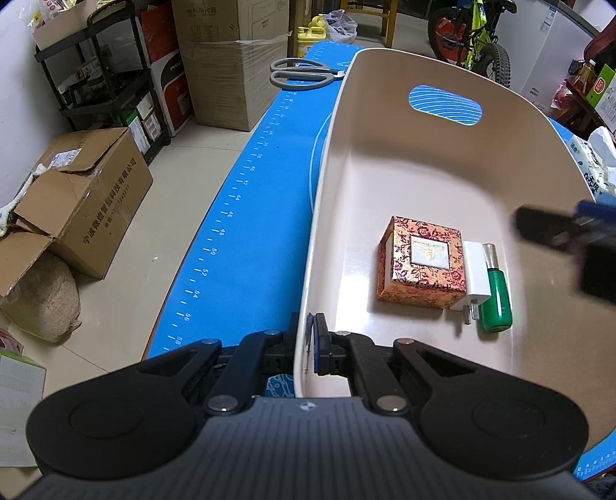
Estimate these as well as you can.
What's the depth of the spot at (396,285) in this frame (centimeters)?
It's roughly 19.0 centimeters from the lens.

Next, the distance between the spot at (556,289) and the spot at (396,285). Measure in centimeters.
About 15.0 centimeters apart.

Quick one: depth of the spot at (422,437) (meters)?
It's about 0.045 meters away.

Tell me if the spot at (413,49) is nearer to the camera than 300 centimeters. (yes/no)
Yes

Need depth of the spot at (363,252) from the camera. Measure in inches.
The spot at (363,252) sits about 9.4 inches away.

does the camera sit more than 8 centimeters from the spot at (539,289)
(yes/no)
Yes

